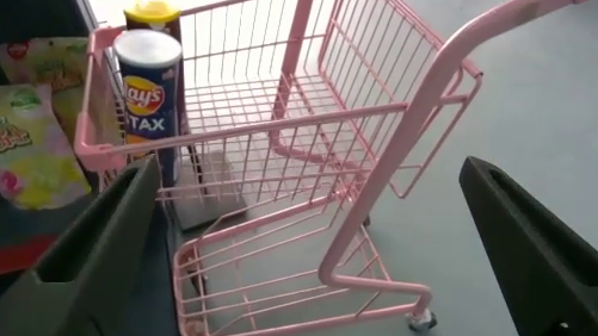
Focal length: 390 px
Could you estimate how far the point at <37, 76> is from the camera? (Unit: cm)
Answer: 63.7 cm
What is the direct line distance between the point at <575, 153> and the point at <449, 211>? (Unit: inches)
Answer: 25.5 in
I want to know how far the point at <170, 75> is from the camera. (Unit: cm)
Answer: 40.5 cm
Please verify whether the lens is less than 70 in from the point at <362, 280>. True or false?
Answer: true
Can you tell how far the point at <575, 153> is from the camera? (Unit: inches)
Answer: 63.0 in
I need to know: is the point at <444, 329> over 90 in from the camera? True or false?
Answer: false
